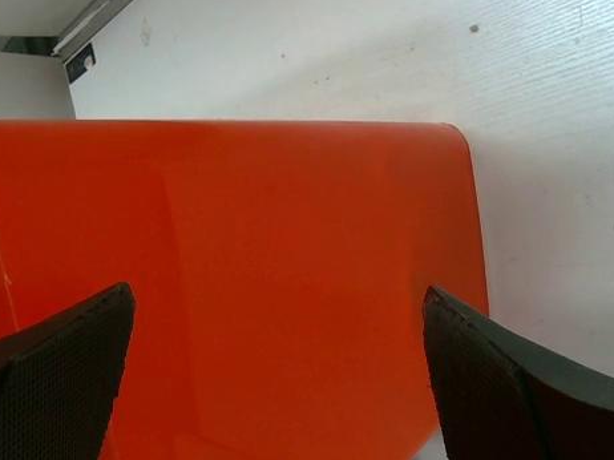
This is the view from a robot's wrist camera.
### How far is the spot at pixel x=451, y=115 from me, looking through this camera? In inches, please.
16.9 inches.

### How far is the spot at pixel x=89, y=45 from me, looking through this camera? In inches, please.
32.1 inches.

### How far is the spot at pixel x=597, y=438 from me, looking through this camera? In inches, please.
2.5 inches.

